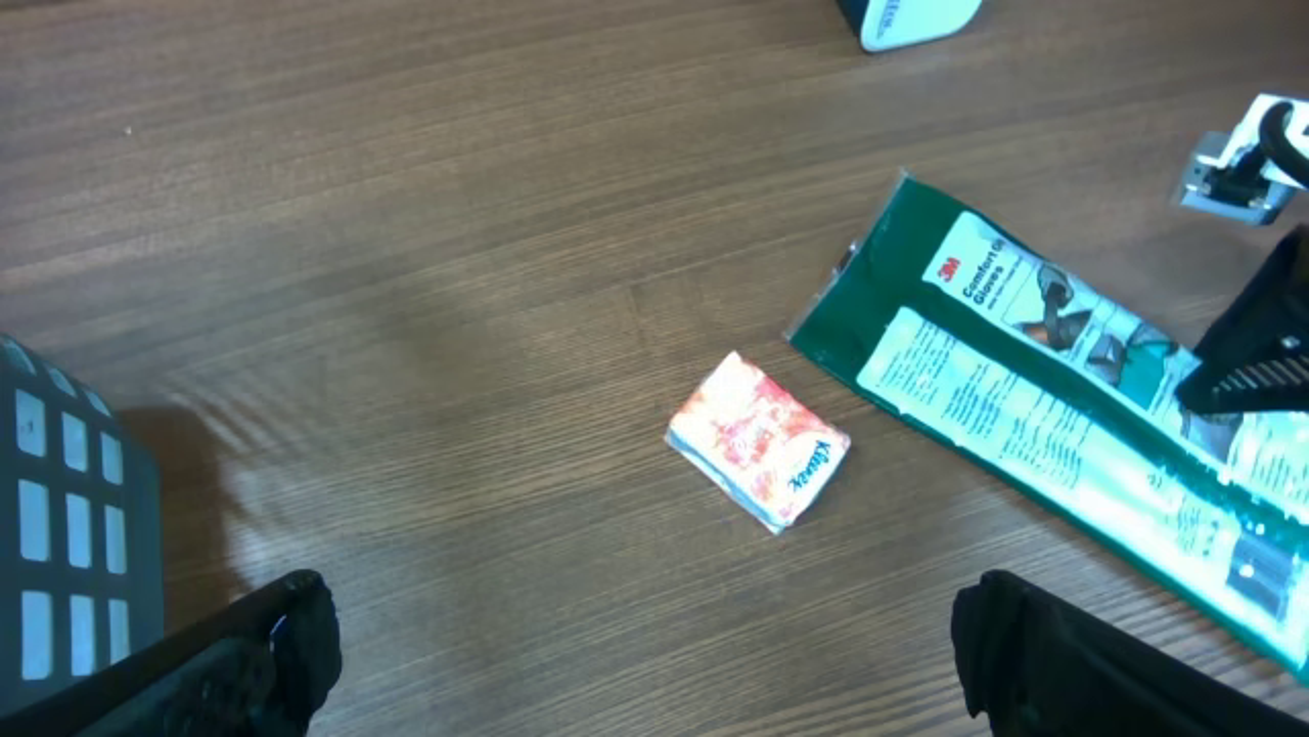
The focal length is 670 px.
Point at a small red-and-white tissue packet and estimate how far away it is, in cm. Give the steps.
Position in the image: (747, 432)
Edges: (698, 390), (819, 491)
Size in the image = sqrt((819 - 698)^2 + (491 - 390)^2) = 158 px
Real size ≈ 7.3 cm
Distance from the camera = focal length * real size / size in the image = 670 * 7.3 / 158 = 31.0 cm
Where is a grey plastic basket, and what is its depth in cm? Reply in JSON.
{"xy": [78, 478], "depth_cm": 25.3}
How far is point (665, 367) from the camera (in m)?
0.351
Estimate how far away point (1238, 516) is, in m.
0.340
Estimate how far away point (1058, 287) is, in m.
0.374
